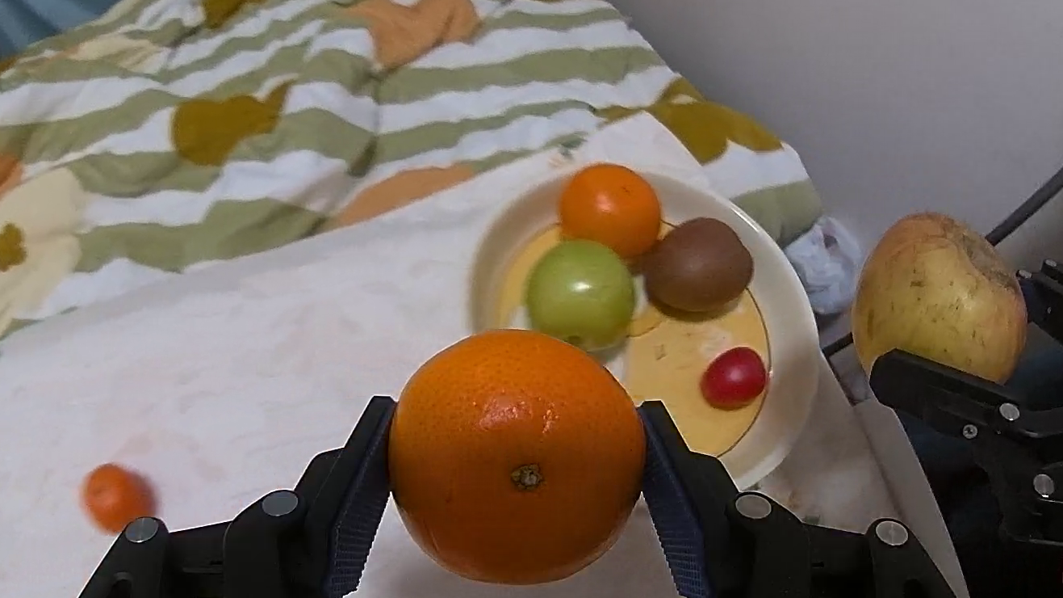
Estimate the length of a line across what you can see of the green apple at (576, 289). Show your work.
Physical span ≈ 5.1 cm
Opposite edges: (531, 272), (633, 312)
Span in the image = √((633 − 531)² + (312 − 272)²) = 110 px
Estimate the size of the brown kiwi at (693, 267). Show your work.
Physical span ≈ 5.1 cm
Opposite edges: (668, 232), (722, 307)
Span in the image = √((722 − 668)² + (307 − 232)²) = 92 px
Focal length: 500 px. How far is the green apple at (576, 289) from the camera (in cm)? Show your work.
Distance = focal length × physical span ÷ span in the image = 500 × 5.1 ÷ 110 = 23.2 cm
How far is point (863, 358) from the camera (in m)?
0.14
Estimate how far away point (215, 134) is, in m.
0.53
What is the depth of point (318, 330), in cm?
25.0
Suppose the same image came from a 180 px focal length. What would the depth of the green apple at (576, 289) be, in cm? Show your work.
Distance = focal length × physical span ÷ span in the image = 180 × 5.1 ÷ 110 = 8.3 cm
